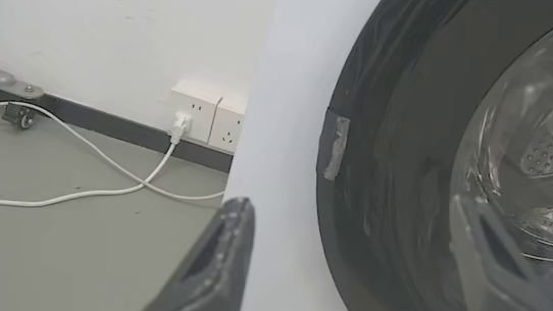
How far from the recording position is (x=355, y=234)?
14.77 inches

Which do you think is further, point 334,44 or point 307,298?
point 307,298

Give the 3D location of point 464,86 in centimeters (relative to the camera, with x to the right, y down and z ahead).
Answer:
(12.7, -4.8, 32.7)

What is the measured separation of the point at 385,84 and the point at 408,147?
0.05 metres

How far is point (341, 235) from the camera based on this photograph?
1.235 ft

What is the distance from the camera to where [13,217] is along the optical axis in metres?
0.92

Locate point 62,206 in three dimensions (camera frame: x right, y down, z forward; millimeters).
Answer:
(-376, 92, 966)

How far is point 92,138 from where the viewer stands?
1180 mm

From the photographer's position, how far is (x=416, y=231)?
37.7cm

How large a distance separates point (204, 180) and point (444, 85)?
2.814 feet

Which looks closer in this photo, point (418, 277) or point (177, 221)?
point (418, 277)

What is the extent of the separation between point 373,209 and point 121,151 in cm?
89.7

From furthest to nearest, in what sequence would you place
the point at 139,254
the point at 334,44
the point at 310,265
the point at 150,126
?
the point at 150,126 → the point at 139,254 → the point at 310,265 → the point at 334,44

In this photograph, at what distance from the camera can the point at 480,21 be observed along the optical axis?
0.30 m

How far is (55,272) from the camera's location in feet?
2.69

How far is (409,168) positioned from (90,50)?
0.92 meters

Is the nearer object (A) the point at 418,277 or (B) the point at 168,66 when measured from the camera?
(A) the point at 418,277

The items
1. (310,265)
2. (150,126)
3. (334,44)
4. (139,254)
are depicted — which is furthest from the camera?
(150,126)

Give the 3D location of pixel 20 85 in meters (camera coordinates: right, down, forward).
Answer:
(-0.532, -0.148, 1.164)

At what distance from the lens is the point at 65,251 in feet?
2.85

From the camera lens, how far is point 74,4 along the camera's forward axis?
42.02 inches

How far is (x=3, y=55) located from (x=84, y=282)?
596 millimetres

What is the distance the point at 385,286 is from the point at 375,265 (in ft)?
0.07
